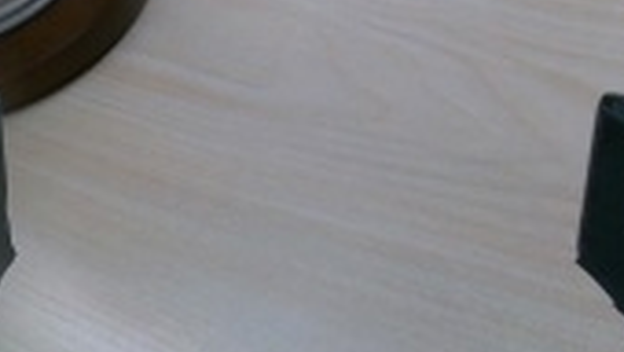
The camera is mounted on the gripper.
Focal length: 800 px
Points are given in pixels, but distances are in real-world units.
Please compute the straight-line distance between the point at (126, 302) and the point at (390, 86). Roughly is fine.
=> ~82 millimetres
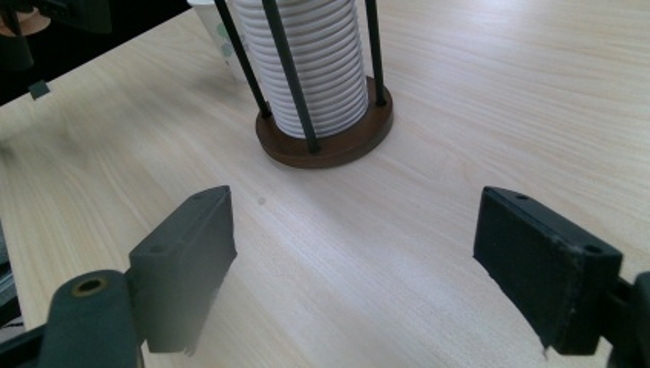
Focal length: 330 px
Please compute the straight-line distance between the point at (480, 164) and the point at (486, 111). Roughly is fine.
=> ~53 millimetres
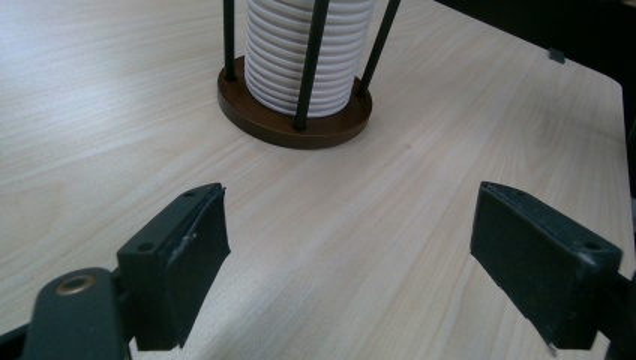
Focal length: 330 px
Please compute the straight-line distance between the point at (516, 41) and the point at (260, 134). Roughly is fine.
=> ~456 millimetres
